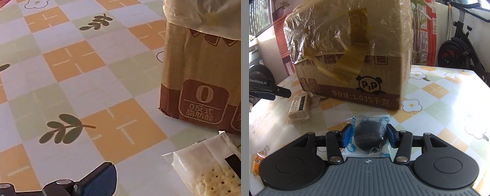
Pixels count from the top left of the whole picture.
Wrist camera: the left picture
Input: Say the depth of the flowered tablecloth seen at (42, 73). In inches, please. Reply in plain English.
Output: By my estimate, the flowered tablecloth seen at (42, 73) is 11.6 in from the camera.
Input: Say the depth of the spot at (146, 11). In inches, please. Reply in plain English.
Output: By my estimate, the spot at (146, 11) is 14.9 in from the camera.
Input: Say the depth of the spot at (204, 150). In inches, please. Reply in plain English.
Output: By my estimate, the spot at (204, 150) is 7.7 in from the camera.
Input: Say the depth of the spot at (234, 59). In inches, please. Reply in plain English.
Output: By my estimate, the spot at (234, 59) is 6.8 in from the camera.
Input: Say the depth of the spot at (156, 156). In inches, please. Reply in plain English.
Output: By my estimate, the spot at (156, 156) is 8.6 in from the camera.
Input: Say the depth of the spot at (106, 73). In inches, please. Reply in plain English.
Output: By my estimate, the spot at (106, 73) is 11.4 in from the camera.
